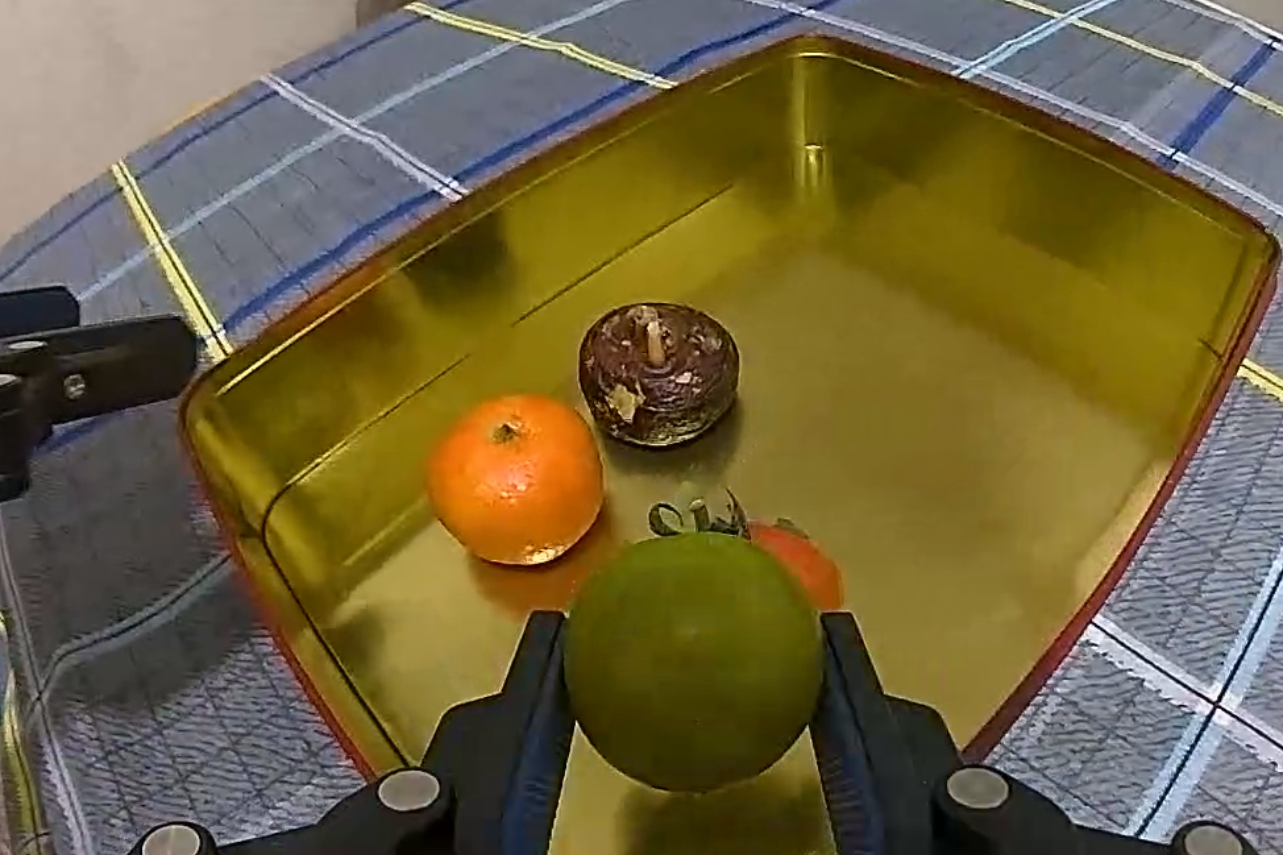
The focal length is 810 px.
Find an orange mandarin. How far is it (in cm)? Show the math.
Pixel: (518, 478)
Edge pixels: (458, 542), (582, 418)
Size in pixels = √((582 - 458)² + (542 - 418)²) = 175 px
Actual size ≈ 3.8 cm
Depth = focal length × actual size / size in pixels = 810 × 3.8 / 175 = 17.6 cm
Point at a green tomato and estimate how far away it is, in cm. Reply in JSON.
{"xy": [692, 663], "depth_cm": 9.5}
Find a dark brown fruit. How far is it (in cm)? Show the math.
Pixel: (659, 377)
Edge pixels: (577, 376), (739, 376)
Size in pixels = 739 - 577 = 162 px
Actual size ≈ 4.0 cm
Depth = focal length × actual size / size in pixels = 810 × 4.0 / 162 = 20.0 cm
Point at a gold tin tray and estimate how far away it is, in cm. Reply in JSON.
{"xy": [1157, 272], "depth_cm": 21.0}
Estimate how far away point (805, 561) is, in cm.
15.5
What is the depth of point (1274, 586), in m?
0.160
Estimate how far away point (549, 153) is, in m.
0.216
